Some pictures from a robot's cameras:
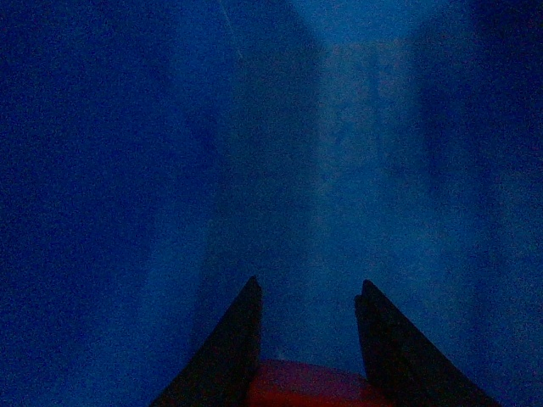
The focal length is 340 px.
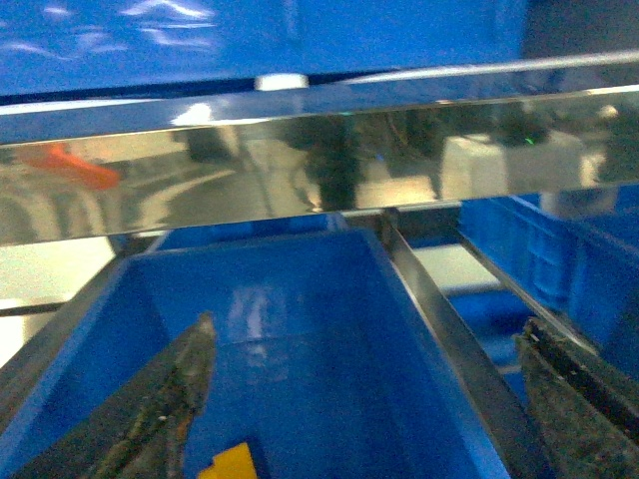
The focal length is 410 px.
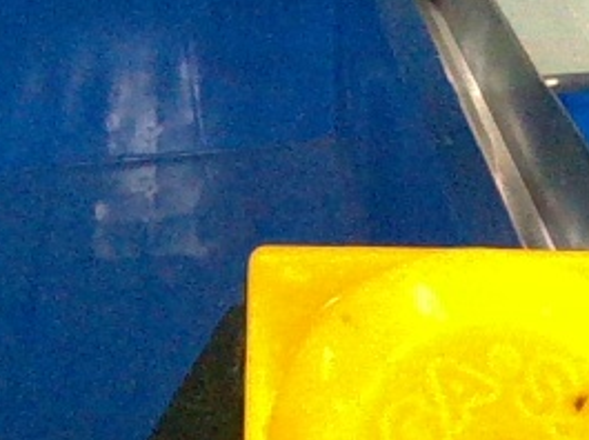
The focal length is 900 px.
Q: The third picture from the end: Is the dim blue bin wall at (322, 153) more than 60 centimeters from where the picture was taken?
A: no
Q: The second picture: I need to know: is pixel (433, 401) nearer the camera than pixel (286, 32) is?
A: no
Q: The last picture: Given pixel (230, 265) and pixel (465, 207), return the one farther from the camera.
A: pixel (230, 265)
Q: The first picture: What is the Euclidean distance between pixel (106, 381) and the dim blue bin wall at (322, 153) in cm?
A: 19.9
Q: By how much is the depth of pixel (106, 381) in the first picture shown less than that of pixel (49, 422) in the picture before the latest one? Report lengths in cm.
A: 19.5
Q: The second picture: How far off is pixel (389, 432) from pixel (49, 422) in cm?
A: 34.6
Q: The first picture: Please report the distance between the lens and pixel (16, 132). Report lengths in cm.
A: 11.6
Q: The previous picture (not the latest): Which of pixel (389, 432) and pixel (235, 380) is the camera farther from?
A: pixel (235, 380)
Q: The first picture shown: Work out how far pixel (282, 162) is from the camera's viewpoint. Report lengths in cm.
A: 26.5
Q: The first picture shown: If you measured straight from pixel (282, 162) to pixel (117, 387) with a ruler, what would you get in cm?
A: 18.0
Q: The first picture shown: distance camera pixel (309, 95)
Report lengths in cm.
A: 28.4
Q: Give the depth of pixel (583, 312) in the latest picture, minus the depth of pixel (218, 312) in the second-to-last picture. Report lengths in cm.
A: -54.3
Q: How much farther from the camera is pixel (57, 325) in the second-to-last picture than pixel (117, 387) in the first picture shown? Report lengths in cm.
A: 51.8
